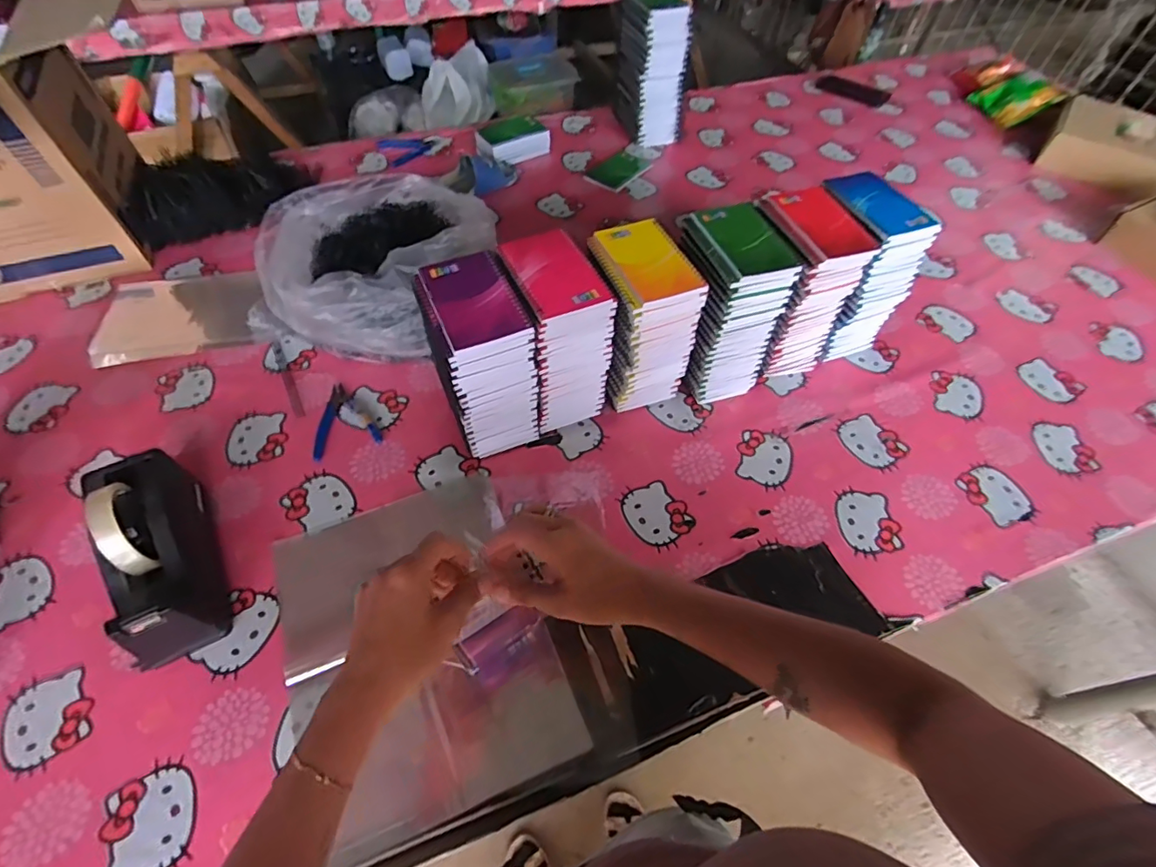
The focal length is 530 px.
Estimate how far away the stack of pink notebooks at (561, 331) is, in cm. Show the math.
Endpoints: (547, 231), (589, 417)
Physical size ≈ 23.6 cm
Apparent size = √((589 - 547)² + (417 - 231)²) = 191 px
Distance from the camera = focal length · physical size / apparent size = 530 · 23.6 / 191 = 65.5 cm
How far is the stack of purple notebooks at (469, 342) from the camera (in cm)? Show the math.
Endpoints: (461, 257), (512, 449)
Physical size ≈ 23.3 cm
Apparent size = √((512 - 461)² + (449 - 257)²) = 199 px
Distance from the camera = focal length · physical size / apparent size = 530 · 23.3 / 199 = 62.1 cm
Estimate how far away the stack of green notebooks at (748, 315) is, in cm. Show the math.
Endpoints: (735, 204), (747, 392)
Physical size ≈ 24.9 cm
Apparent size = √((747 - 735)² + (392 - 204)²) = 188 px
Distance from the camera = focal length · physical size / apparent size = 530 · 24.9 / 188 = 70.2 cm
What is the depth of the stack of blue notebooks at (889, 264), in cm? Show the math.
Endpoints: (866, 172), (863, 351)
Physical size ≈ 25.0 cm
Apparent size = √((866 - 863)² + (351 - 172)²) = 179 px
Distance from the camera = focal length · physical size / apparent size = 530 · 25.0 / 179 = 74.0 cm
